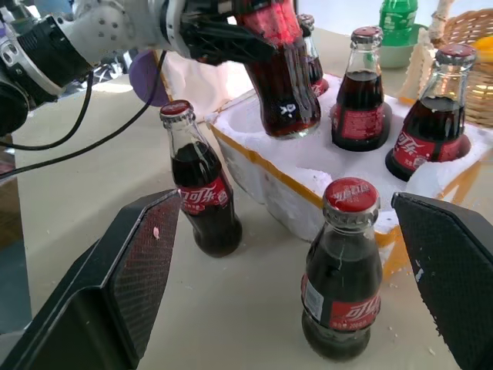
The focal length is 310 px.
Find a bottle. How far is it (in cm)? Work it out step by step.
Position in the image: (199, 176)
Edges: (176, 184), (222, 171)
Apparent size = sqrt((222 - 176)^2 + (184 - 171)^2) = 48 px
Real size ≈ 4.6 cm
Depth = focal length * real size / apparent size = 310 * 4.6 / 48 = 29.7 cm
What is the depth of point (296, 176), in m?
0.271
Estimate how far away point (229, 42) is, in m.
0.224
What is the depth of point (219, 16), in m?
0.227
